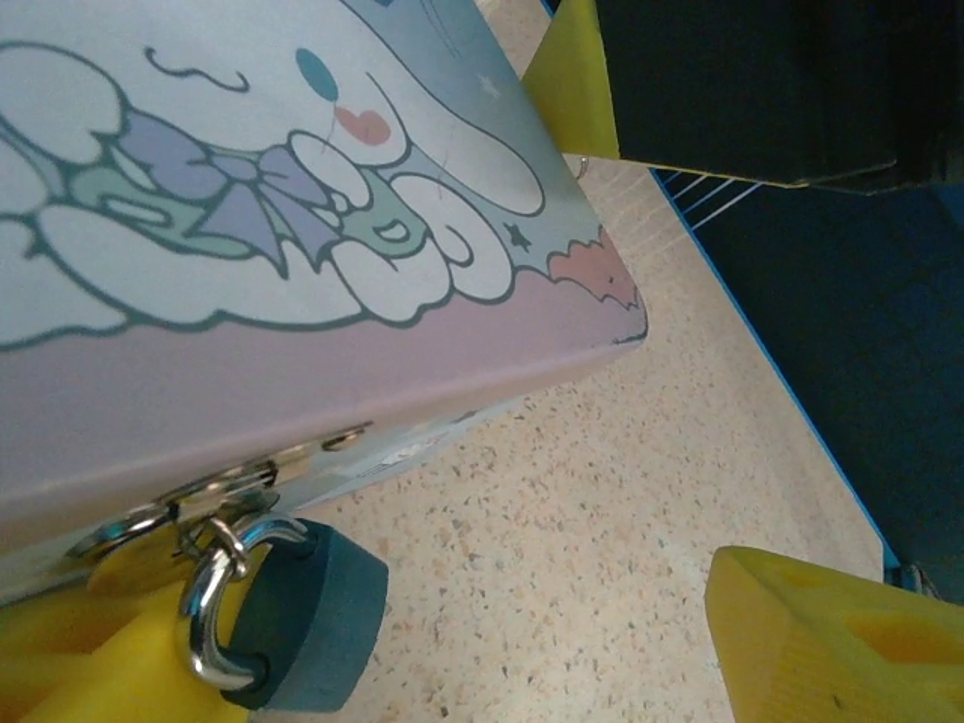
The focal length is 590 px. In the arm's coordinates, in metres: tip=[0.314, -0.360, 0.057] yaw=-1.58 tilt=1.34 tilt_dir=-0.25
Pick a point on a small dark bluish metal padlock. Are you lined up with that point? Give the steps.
Small dark bluish metal padlock: at (312, 609)
Where the gripper would land if lowered straight down: (331, 643)
Gap right in the picture ≈ -0.025 m
Gap up in the picture ≈ -0.009 m (measured parallel to the ground, though from here the point appears above the landing spot)
Picture right, in the arm's axes = (cos(yaw), sin(yaw)) = (cos(-1.58), sin(-1.58)) = (-0.009, -1.000)
Picture up, in the arm's axes = (-sin(yaw), cos(yaw)) = (1.000, -0.009)
Move = gap right · picture right + gap up · picture up = -0.025 · (-0.009, -1.000) + (-0.009) · (1.000, -0.009) = (-0.009, 0.025) m
Target = tip + move = (0.314, -0.360) + (-0.009, 0.025) = (0.305, -0.335) m
Length of the move = √((-0.009)² + 0.025²) = 0.027 m
Lined up (within 0.02 m)? 0.027 ≥ 0.02, so no
